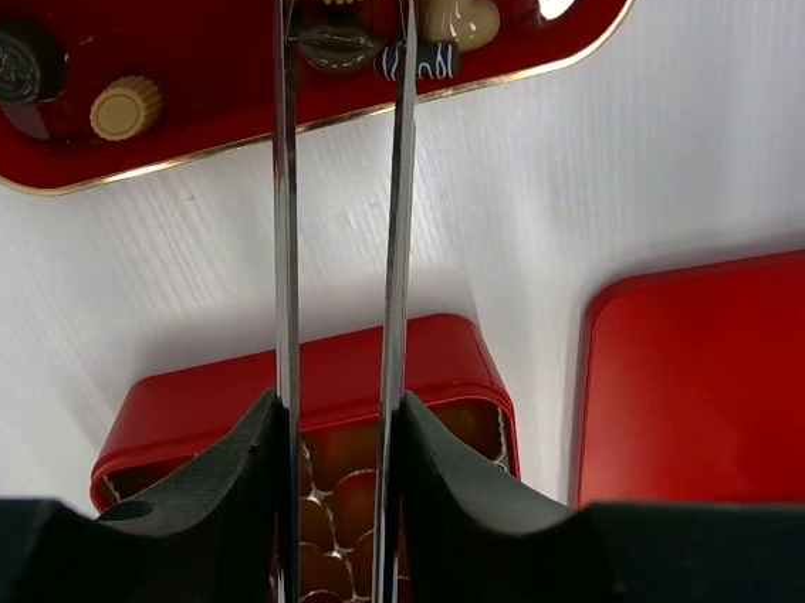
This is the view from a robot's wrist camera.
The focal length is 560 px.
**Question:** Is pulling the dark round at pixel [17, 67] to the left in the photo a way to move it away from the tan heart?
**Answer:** Yes.

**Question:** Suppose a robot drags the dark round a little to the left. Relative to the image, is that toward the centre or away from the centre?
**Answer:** Away from the centre.

